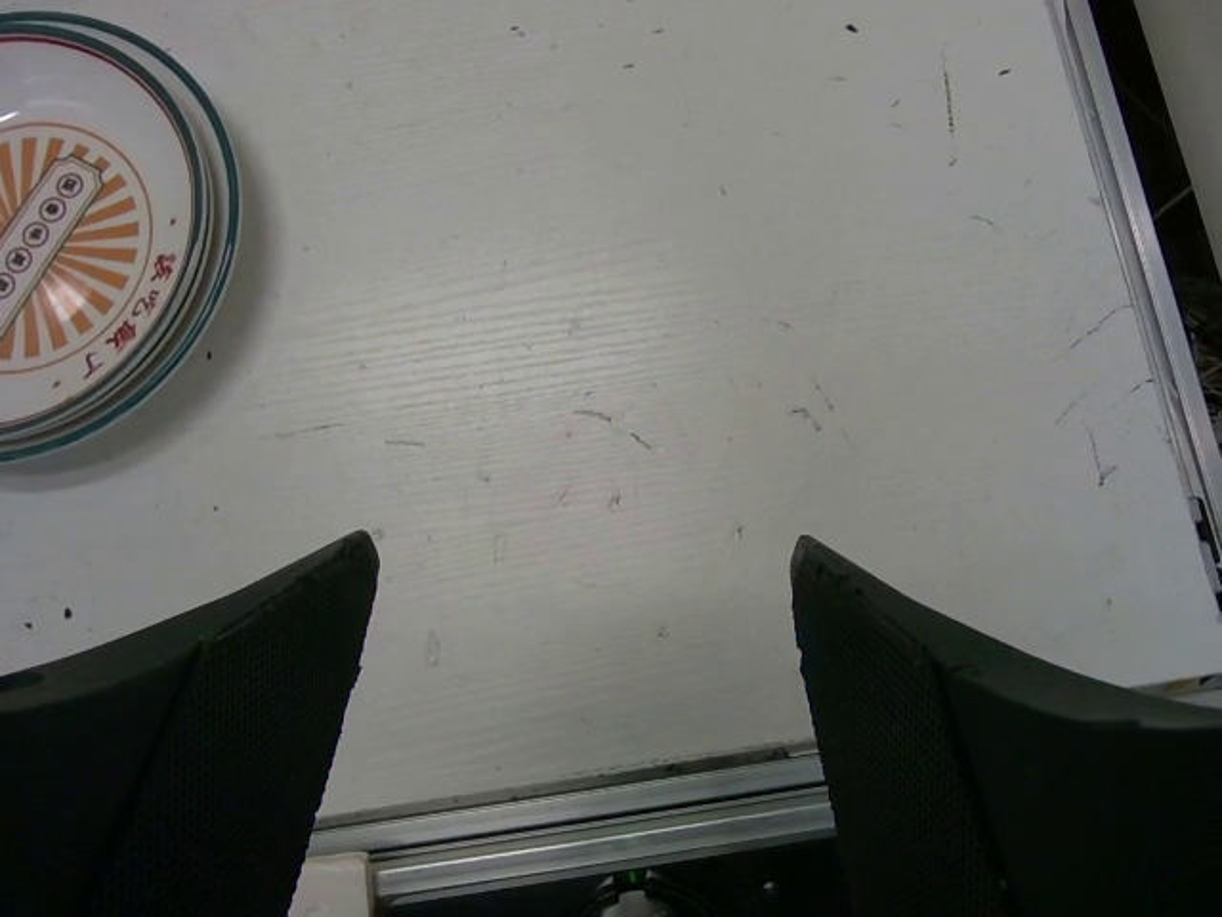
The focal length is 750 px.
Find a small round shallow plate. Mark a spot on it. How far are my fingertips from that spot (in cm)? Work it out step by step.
Where the fingertips would meet: at (579, 553), depth ≈ 14.9 cm
Small round shallow plate: at (104, 190), depth ≈ 31.9 cm
Forward = object depth - fingertip depth = 31.9 - 14.9 = 17.0 cm
Right of the fingertips ≈ -21.3 cm
Down from the fingertips ≈ -13.7 cm
Distance = √(forward² + right² + down²) = √(17.0² + (-21.3)² + (-13.7)²) = 30.5 cm
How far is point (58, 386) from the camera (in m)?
0.30
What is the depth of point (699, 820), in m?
0.29
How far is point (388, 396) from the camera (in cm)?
31.3
